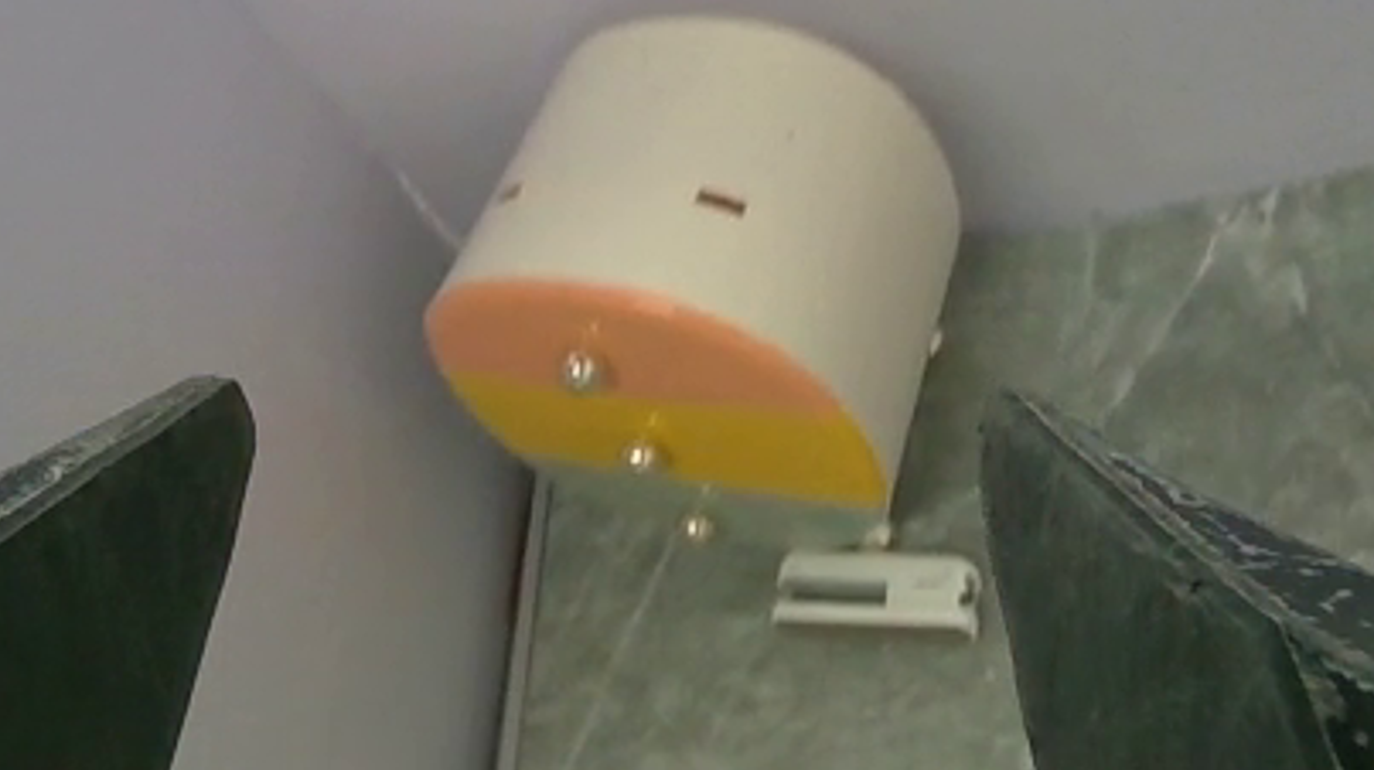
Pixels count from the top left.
Given the small white clip and the round box, the farther one from the lens is the small white clip.
The real width of the round box is roughly 22.7 cm.
